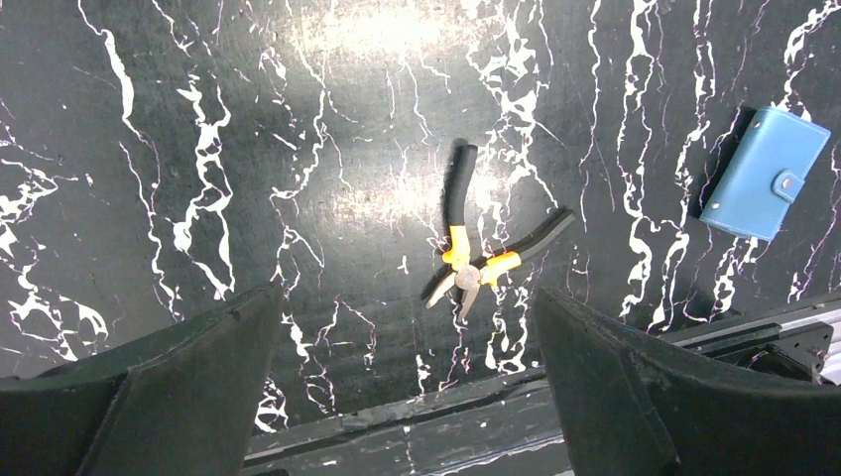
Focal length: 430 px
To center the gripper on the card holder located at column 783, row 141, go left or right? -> Right
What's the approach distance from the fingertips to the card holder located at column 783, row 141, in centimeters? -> Approximately 21.4 cm
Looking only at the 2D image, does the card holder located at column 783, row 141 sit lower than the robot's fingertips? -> No
